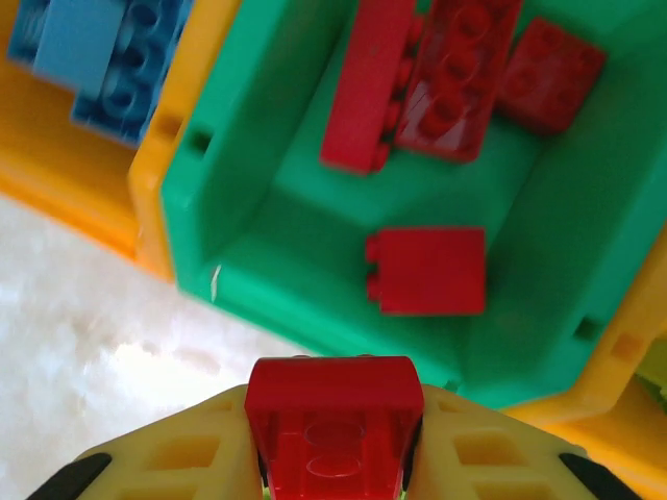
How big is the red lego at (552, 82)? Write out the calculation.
Actual size ~ 3.1 cm
Endpoints: (511, 59), (584, 100)
Size in the image = sqrt((584 - 511)**2 + (100 - 59)**2) = 84 px
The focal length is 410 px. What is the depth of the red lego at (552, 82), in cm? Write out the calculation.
Depth = focal length * actual size / size in the image = 410 * 3.1 / 84 = 15.1 cm
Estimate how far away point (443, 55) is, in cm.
14.9
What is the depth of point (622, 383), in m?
0.105
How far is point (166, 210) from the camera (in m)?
0.113
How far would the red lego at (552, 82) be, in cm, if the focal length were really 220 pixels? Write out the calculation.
Depth = focal length * actual size / size in the image = 220 * 3.1 / 84 = 8.1 cm
